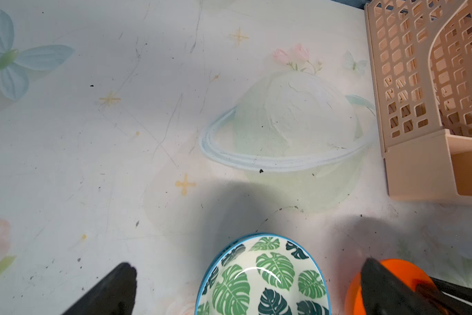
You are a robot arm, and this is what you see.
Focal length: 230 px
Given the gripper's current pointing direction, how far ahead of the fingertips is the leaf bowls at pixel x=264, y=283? 0.087 m
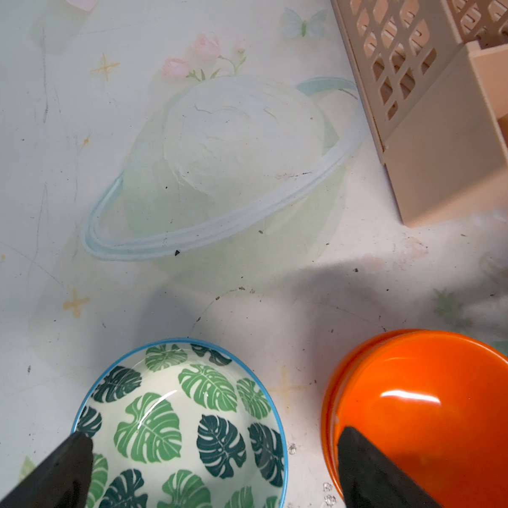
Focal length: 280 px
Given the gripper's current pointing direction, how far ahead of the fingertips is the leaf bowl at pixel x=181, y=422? 0.070 m
